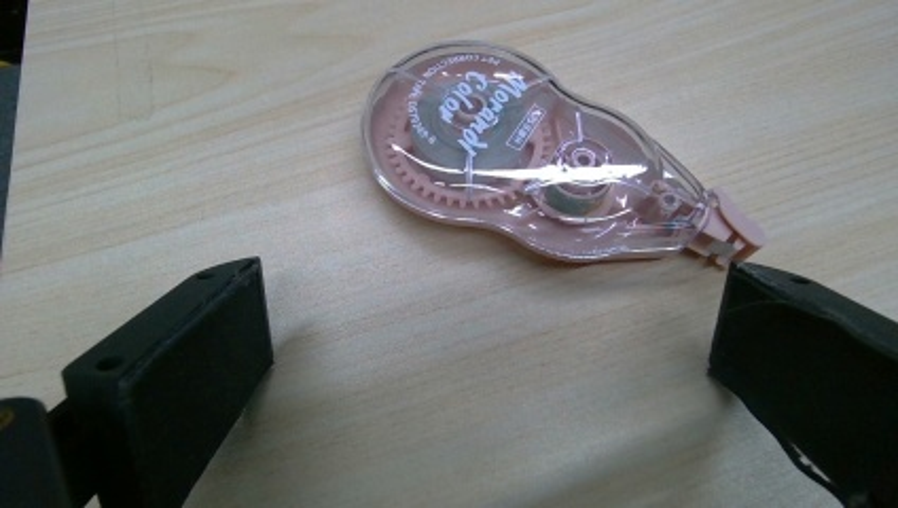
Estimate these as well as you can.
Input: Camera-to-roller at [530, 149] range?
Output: 11 centimeters
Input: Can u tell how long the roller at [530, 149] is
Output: 9 centimeters
